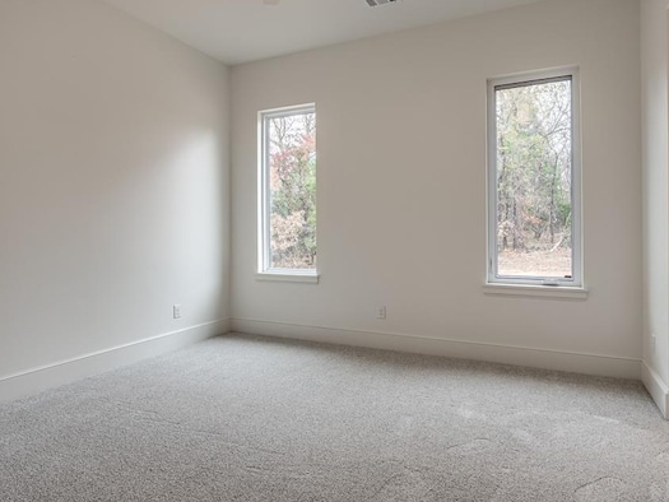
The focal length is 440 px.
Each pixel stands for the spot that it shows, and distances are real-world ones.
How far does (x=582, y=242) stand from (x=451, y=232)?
1010 millimetres

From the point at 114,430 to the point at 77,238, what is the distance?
155cm

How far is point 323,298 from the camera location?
444cm

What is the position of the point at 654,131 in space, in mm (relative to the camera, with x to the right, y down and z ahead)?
(2095, -782, 2817)

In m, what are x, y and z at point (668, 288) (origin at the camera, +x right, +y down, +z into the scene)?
(1.96, 0.22, 2.56)

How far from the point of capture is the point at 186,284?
4.41m

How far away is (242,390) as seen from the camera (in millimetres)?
3146

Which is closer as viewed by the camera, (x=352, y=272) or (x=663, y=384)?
(x=663, y=384)

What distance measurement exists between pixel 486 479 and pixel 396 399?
98cm

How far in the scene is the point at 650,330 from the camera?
302 centimetres

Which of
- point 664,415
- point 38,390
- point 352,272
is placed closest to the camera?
point 664,415

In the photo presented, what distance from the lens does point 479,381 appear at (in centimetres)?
325

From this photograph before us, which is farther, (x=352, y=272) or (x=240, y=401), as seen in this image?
(x=352, y=272)

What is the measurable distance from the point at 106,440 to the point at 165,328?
1.82 metres

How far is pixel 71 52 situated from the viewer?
327 cm

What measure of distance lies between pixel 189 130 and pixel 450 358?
10.8ft

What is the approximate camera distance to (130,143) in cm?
377

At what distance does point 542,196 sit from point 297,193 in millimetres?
2379

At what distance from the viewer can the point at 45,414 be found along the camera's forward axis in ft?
9.08

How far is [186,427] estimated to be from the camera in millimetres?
2566

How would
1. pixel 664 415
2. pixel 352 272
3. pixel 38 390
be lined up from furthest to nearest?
pixel 352 272
pixel 38 390
pixel 664 415

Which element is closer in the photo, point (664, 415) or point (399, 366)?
point (664, 415)

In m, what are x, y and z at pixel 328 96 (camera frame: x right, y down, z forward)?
(-0.06, -1.54, 4.33)
